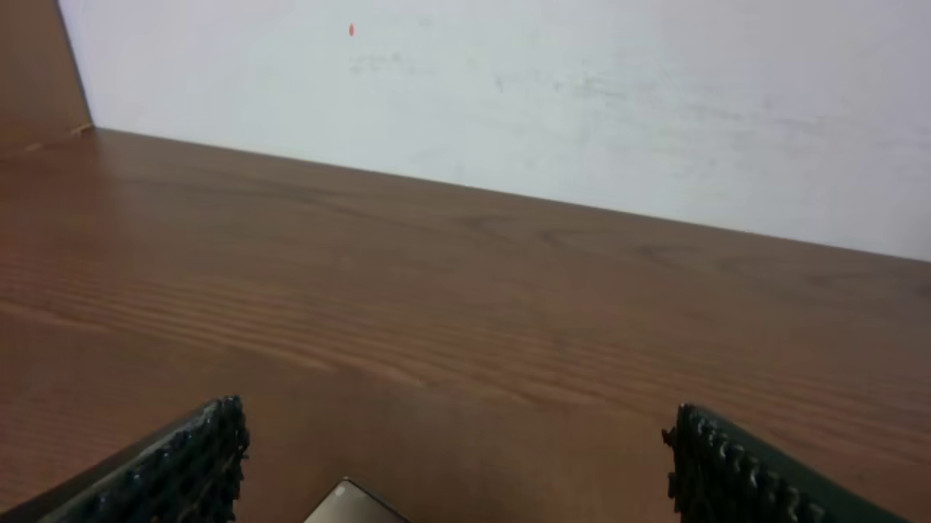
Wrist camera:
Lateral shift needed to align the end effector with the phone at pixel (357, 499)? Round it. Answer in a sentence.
The left/right displacement of the phone at pixel (357, 499) relative to the tool tip is 6 cm to the left.
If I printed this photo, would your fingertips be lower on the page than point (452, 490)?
No.
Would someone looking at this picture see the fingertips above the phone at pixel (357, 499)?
Yes.
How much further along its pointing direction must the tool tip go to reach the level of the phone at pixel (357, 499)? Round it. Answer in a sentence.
The fingertips would come level with the phone at pixel (357, 499) after a forward move of 9 cm.
